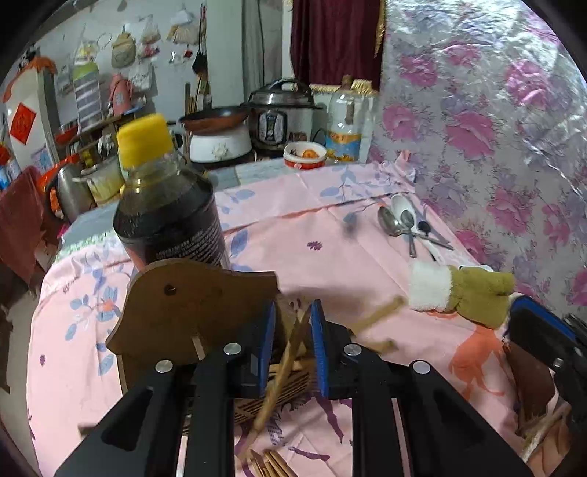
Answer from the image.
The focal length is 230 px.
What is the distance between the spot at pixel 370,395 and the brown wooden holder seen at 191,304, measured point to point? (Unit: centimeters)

roughly 11.8 cm

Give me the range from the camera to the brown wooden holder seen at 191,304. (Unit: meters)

Depth: 0.131 m.

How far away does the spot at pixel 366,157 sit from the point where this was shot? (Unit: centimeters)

The spot at pixel 366,157 sits about 64.5 cm away.

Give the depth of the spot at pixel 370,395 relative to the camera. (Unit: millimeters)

Looks like 55 mm.

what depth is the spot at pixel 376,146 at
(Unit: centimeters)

Maybe 60.5 cm.

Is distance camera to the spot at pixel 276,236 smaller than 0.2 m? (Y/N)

N

